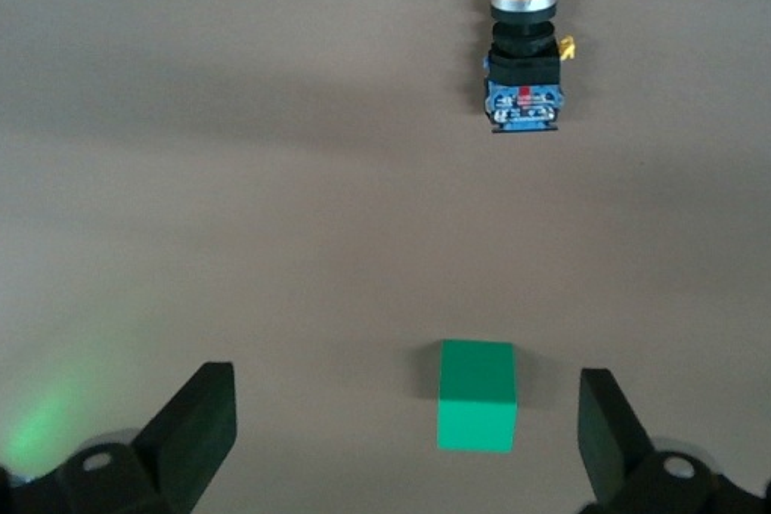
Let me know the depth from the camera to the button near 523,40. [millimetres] Its depth is about 260 mm.
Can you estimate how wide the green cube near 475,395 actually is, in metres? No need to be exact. Close to 0.05 m.
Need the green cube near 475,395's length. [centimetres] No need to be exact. 7 cm.
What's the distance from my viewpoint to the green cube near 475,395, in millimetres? About 364 mm.
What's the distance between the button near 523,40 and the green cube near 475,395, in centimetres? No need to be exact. About 22 cm, straight-line.
